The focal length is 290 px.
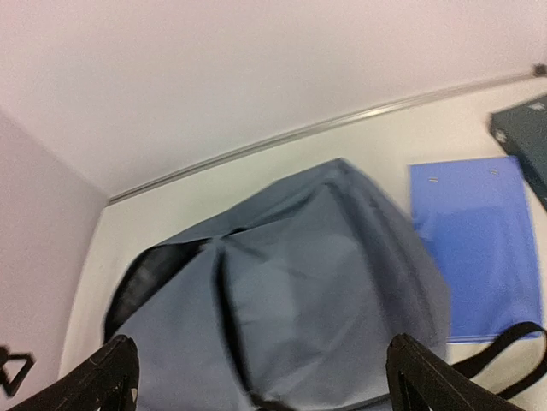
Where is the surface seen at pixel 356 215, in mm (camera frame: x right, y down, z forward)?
(92, 10, 295)

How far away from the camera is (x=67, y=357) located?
0.498 metres

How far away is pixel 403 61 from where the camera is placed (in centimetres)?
42.3

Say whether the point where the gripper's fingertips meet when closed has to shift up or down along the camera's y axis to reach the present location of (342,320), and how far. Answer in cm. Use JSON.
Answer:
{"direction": "down", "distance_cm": 5.8}

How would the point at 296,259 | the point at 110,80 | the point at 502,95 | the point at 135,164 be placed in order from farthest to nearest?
the point at 135,164, the point at 110,80, the point at 502,95, the point at 296,259

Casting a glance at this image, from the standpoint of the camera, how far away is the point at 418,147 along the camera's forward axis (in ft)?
1.259

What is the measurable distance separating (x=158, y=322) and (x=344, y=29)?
50.0 cm

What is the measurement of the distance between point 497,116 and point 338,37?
263 millimetres

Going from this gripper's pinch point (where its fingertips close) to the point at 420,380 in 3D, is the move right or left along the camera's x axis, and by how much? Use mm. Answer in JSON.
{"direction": "right", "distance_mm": 43}

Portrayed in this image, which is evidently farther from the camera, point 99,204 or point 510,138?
point 99,204

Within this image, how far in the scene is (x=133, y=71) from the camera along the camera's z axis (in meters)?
0.445

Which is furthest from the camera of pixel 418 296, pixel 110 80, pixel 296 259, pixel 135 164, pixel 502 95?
pixel 135 164

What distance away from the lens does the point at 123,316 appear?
0.364m

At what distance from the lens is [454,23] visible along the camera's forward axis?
1.146ft

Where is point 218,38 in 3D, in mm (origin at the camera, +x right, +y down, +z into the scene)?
(-76, -261, 405)

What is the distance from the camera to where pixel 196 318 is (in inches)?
12.88

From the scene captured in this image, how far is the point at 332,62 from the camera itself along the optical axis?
0.440 m

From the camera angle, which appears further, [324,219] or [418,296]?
[324,219]

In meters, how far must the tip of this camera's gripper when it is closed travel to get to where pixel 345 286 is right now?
0.196

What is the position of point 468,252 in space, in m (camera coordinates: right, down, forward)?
(0.227, 0.052, 0.276)

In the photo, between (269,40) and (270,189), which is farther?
(269,40)

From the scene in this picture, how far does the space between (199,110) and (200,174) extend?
0.129 m

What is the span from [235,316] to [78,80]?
19.83 inches

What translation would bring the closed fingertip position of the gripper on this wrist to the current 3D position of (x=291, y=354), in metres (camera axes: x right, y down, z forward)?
(0.022, 0.095, 0.171)

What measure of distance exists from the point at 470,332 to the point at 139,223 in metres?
0.616

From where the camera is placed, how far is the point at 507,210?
0.268 m

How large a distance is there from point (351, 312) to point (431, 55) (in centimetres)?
43.3
